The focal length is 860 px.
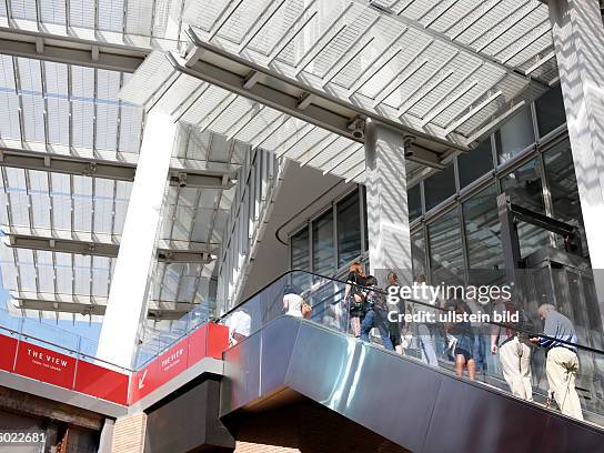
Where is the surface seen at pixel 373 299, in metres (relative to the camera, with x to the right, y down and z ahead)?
(0.99, 1.01, 11.96)

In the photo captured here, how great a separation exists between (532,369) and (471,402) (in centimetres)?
85

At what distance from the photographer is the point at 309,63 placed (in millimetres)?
16812

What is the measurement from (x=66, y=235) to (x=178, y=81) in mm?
19168

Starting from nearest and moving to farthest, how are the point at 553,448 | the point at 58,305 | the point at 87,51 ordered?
the point at 553,448 → the point at 87,51 → the point at 58,305

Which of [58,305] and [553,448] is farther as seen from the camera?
[58,305]

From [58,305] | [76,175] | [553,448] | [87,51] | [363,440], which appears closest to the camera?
[553,448]

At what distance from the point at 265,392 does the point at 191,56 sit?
6.70 meters

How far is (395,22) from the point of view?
15753mm

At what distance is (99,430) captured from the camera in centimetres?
1744

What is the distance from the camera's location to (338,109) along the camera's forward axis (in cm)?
1819

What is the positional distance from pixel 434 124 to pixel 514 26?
3.55 metres

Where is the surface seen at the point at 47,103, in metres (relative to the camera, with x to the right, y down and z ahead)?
(-8.22, -3.96, 27.97)

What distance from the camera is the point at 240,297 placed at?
31031 millimetres

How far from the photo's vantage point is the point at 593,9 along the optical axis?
13404 mm

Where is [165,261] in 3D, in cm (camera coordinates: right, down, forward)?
(-582, 150, 3702)

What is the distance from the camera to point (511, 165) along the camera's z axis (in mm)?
19939

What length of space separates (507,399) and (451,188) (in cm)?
1344

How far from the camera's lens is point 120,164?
31055 mm

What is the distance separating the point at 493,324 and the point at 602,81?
506 centimetres

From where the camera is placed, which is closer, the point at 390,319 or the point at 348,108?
the point at 390,319

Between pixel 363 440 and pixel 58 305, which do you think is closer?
pixel 363 440

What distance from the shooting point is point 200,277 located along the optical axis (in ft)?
130
